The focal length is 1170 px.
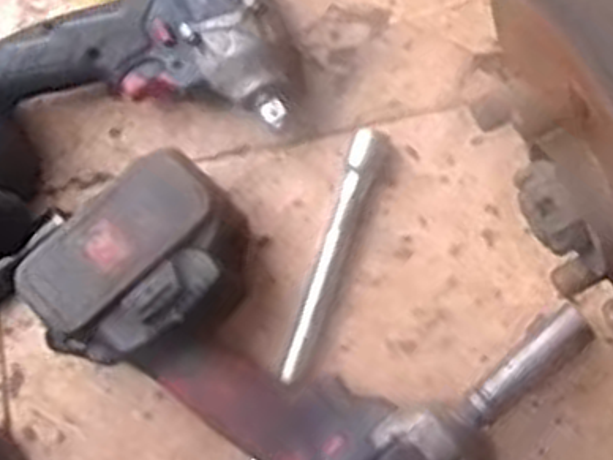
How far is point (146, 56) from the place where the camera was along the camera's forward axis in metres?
0.702

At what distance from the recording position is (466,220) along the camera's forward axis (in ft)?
2.253

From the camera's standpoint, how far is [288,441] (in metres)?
0.631

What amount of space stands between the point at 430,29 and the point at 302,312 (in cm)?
18.9

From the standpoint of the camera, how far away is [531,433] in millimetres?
649

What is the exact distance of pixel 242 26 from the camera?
685 mm

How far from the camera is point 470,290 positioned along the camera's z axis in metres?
0.669

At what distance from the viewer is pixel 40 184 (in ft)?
2.444

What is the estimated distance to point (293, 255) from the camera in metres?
0.700

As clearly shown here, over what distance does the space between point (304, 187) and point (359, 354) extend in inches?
4.25

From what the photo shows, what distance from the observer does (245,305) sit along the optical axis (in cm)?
69.9

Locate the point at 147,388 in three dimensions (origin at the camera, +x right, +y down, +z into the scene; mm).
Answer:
(-89, 91, 705)

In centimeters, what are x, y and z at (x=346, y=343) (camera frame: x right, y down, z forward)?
(2.4, 6.6, 68.2)

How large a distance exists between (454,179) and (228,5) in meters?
0.164

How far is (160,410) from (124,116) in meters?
0.181

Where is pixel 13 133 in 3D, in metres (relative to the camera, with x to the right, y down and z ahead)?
(-0.170, -0.058, 0.739)

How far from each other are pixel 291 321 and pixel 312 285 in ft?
0.078

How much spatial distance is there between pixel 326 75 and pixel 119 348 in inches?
8.18
